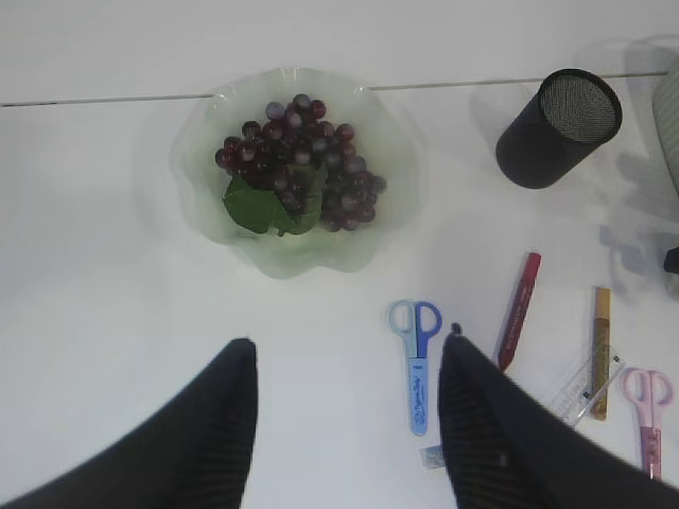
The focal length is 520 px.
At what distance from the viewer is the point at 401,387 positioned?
0.490 m

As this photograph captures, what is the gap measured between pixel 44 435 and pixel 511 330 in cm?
42.9

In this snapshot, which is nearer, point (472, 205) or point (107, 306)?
point (107, 306)

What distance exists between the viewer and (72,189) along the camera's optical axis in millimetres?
511

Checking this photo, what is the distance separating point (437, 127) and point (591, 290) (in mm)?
237

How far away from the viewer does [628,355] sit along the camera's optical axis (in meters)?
0.527

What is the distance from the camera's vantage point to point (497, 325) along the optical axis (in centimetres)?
52.1

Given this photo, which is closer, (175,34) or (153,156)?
(153,156)

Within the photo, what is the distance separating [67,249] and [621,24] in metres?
0.693

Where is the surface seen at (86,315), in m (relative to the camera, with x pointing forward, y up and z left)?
(0.476, -0.071, 0.230)

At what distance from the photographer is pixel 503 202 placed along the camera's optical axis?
1.856 ft

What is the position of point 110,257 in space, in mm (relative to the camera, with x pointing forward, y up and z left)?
(495, -19, 216)

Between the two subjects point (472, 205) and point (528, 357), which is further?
point (472, 205)

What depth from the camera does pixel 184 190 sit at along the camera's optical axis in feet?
1.722

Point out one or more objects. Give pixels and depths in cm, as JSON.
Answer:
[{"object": "green plate", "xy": [203, 139], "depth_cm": 49.0}]

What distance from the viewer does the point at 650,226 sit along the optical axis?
1.898 ft

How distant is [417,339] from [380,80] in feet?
0.965

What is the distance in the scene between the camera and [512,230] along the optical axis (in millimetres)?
556
